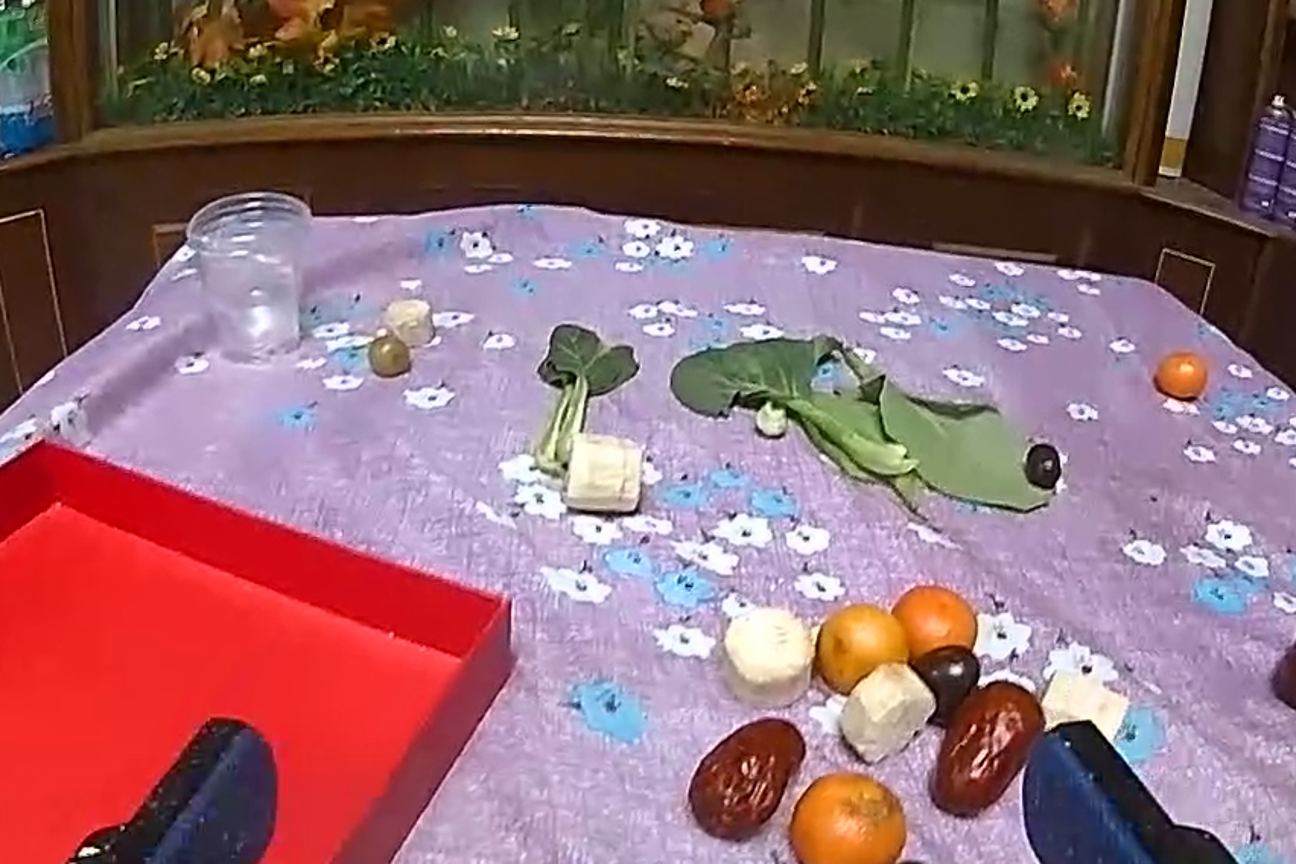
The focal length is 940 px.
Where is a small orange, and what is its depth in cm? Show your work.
Pixel: (861, 639)
Endpoints: (816, 666), (899, 620)
Size in the image = sqrt((899 - 816)**2 + (666 - 620)**2) = 95 px
Real size ~ 3.2 cm
Distance from the camera = focal length * real size / size in the image = 940 * 3.2 / 95 = 31.7 cm
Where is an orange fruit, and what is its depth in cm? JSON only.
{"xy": [844, 825], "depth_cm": 24.3}
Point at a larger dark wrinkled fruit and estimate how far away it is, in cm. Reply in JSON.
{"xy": [733, 790], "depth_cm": 25.6}
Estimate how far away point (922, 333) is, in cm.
63.4
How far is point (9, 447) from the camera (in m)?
0.389
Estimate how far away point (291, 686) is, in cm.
29.8
